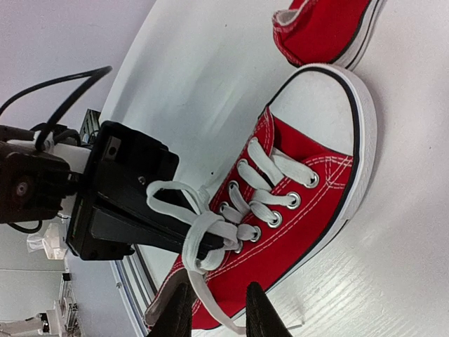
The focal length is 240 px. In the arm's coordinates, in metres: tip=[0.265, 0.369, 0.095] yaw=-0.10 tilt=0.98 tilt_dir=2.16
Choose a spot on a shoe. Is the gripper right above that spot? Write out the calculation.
Shoe: at (323, 31)
Where the gripper would land: (224, 290)
Offset right in the image ≈ 0.048 m
Offset up in the image ≈ 0.142 m
Image right, in the arm's axes = (cos(yaw), sin(yaw)) = (cos(-0.10), sin(-0.10)) = (0.995, -0.100)
Image up, in the arm's axes = (-sin(yaw), cos(yaw)) = (0.100, 0.995)
Move = offset right · image right + offset up · image up = 0.048 · (0.995, -0.100) + 0.142 · (0.100, 0.995) = (0.062, 0.136) m
New position = tip + move = (0.265, 0.369) + (0.062, 0.136) = (0.327, 0.505) m
Length of the move = √(0.062² + 0.136²) = 0.149 m
Lined up (within 0.02 m)? 0.149 ≥ 0.02, so no
